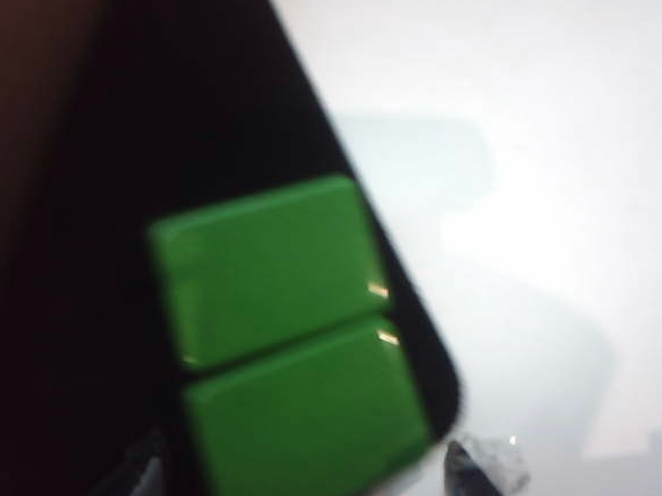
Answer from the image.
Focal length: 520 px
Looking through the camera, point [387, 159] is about 0.14 meters away.
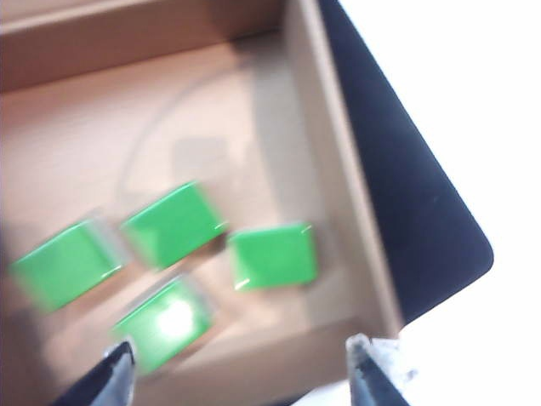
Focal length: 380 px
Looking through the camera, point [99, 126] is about 0.21 meters away.
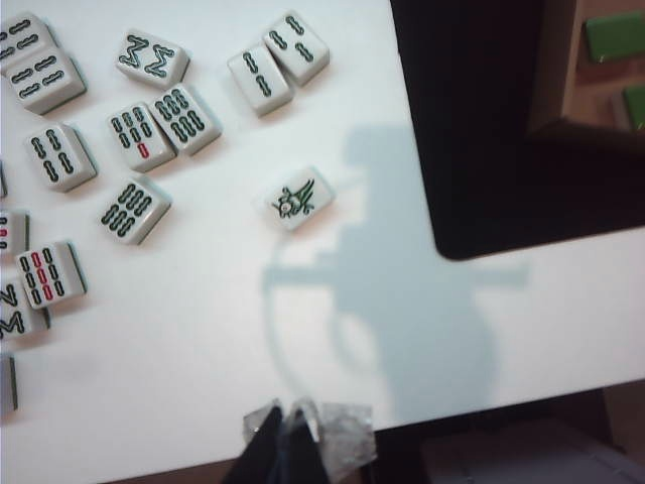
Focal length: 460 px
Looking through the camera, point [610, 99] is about 0.36 meters away.
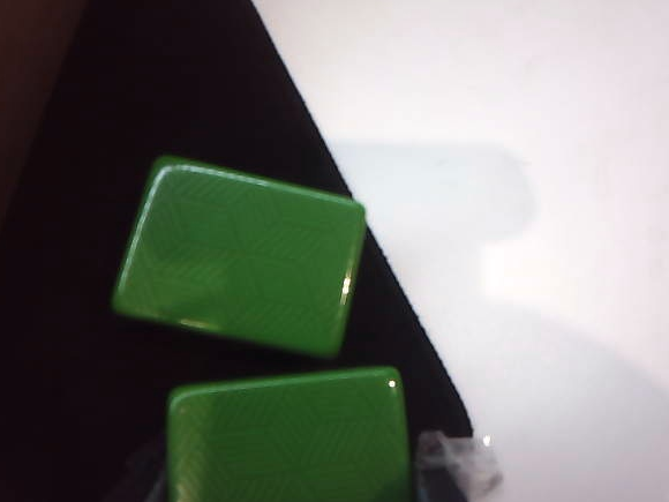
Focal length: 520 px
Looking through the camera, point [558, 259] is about 0.14 meters away.
